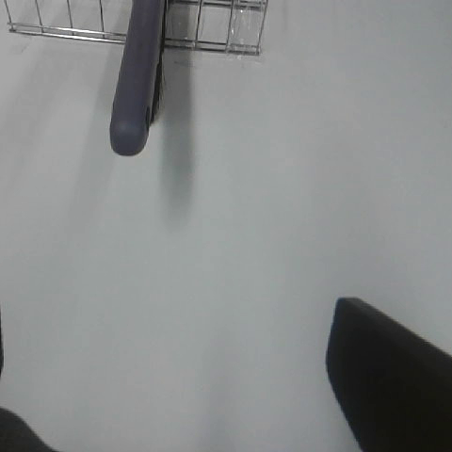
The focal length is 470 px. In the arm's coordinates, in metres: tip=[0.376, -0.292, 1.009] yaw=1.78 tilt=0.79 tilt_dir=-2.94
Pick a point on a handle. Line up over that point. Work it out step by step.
Handle: pixel (132, 105)
Going straight down, the gripper lands at: (152, 393)
Offset right in the picture ≈ -0.018 m
Offset up in the picture ≈ 0.186 m
Picture right, in the arm's axes = (cos(yaw), sin(yaw)) = (cos(1.78), sin(1.78)) = (-0.208, 0.978)
Picture up, in the arm's axes = (-sin(yaw), cos(yaw)) = (-0.978, -0.208)
Move = offset right × picture right + offset up × picture up = -0.018 × (-0.208, 0.978) + 0.186 × (-0.978, -0.208) = (-0.178, -0.056) m
New position = tip + move = (0.376, -0.292) + (-0.178, -0.056) = (0.198, -0.348) m
Distance to move = √((-0.178)² + (-0.056)²) = 0.187 m
Already lined up (within 0.02 m)? 0.187 ≥ 0.02, so no
